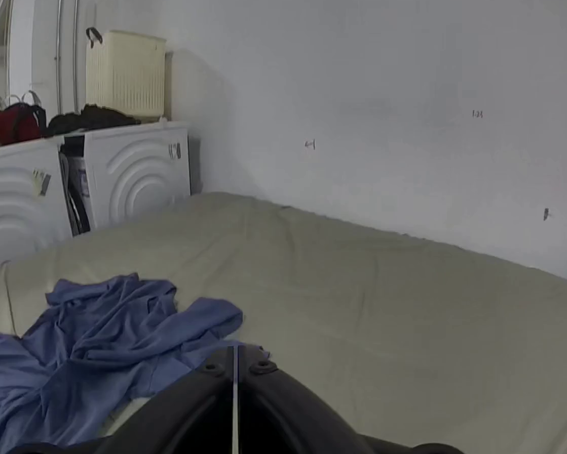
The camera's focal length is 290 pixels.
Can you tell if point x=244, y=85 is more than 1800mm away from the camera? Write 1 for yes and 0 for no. 0
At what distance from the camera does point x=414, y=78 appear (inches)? Close to 35.5in.
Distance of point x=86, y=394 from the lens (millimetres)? Maybe 286mm.
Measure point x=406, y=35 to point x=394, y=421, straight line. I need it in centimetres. About 113.4cm.
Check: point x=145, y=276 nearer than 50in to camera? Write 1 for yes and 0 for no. 1
